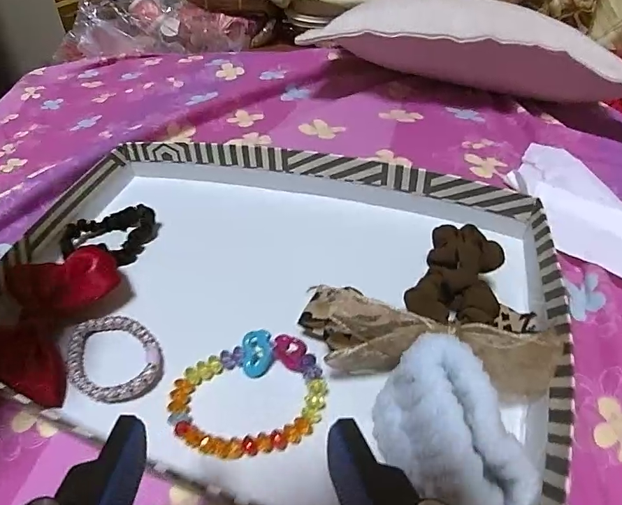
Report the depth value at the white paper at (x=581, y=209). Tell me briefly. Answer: Somewhere near 11.3 inches.
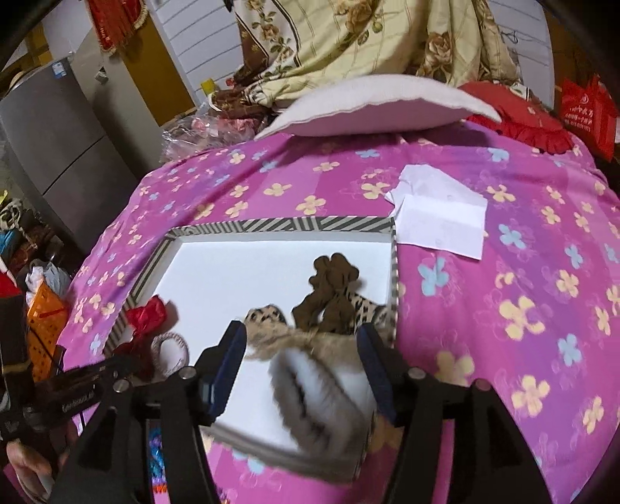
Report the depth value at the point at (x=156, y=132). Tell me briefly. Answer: Somewhere near 45.3 inches.
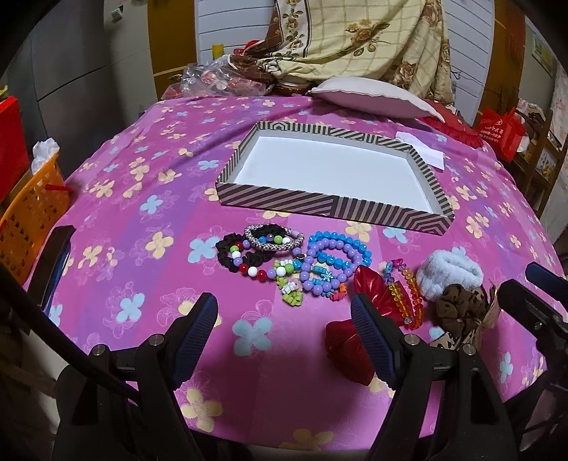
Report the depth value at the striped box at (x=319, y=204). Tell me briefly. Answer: Somewhere near 10.2 inches.
